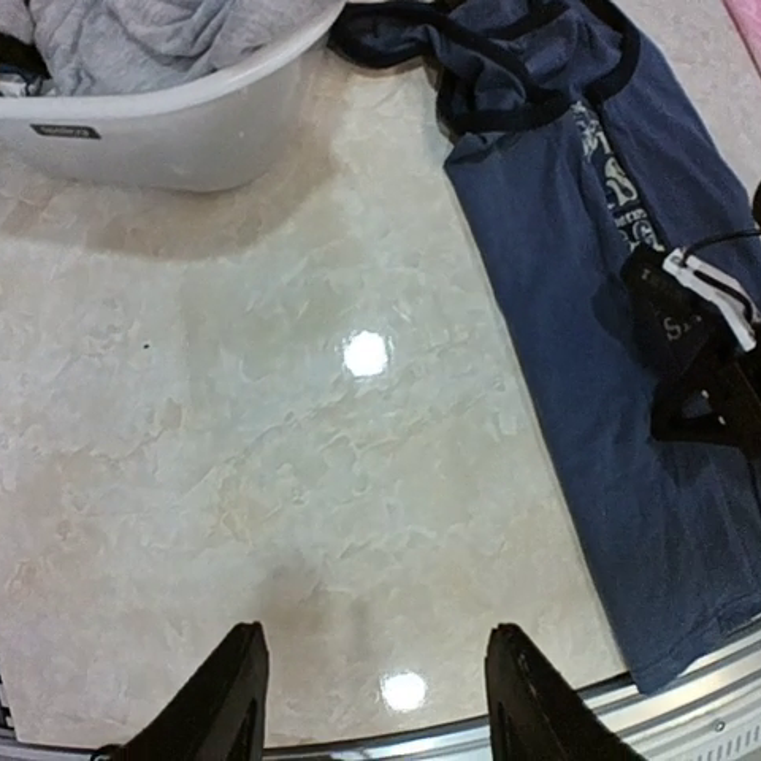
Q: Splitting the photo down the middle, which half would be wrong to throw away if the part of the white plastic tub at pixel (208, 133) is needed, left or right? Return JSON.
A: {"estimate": "left"}
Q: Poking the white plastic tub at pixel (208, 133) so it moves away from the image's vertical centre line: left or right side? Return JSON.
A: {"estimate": "right"}
